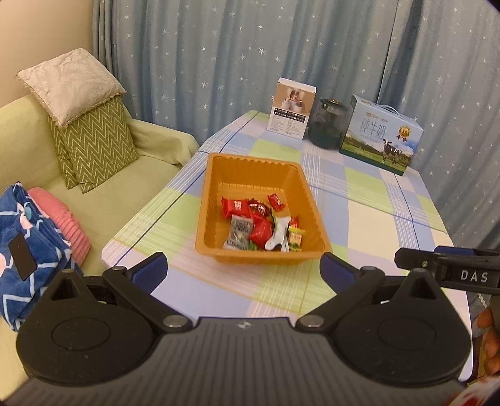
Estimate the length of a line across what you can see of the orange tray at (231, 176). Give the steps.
True size: about 21.5 cm
Edges: (200, 205), (320, 218)
Size in the image = sqrt((320 - 200)^2 + (218 - 205)^2) = 121 px
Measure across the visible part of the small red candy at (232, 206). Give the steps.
True size: about 5.4 cm
Edges: (222, 207), (249, 206)
Size in the image = sqrt((249 - 222)^2 + (207 - 206)^2) = 27 px
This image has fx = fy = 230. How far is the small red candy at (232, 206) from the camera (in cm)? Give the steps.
Depth = focal length * true size / size in the image = 230 * 5.4 / 27 = 46.0 cm
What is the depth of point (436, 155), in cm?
79.8
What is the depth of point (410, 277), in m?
0.071
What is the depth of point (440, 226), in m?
0.542
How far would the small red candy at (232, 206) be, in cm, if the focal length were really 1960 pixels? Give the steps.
Depth = focal length * true size / size in the image = 1960 * 5.4 / 27 = 392.0 cm
